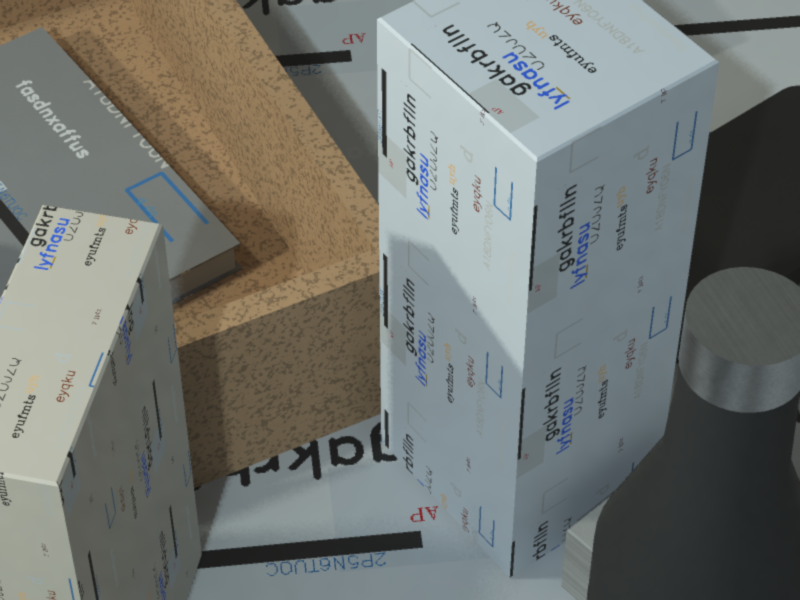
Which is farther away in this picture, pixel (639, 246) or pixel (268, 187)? Out of pixel (639, 246) and pixel (268, 187), the one further from the camera is pixel (268, 187).
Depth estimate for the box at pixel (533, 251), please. As far as I can tell, the box at pixel (533, 251) is 61.7 cm from the camera.
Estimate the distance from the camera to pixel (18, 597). The camera sees pixel (18, 597) at a depth of 60.5 cm.
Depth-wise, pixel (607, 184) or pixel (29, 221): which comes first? Weighing pixel (607, 184) against pixel (29, 221) for camera distance, the nearer is pixel (607, 184).
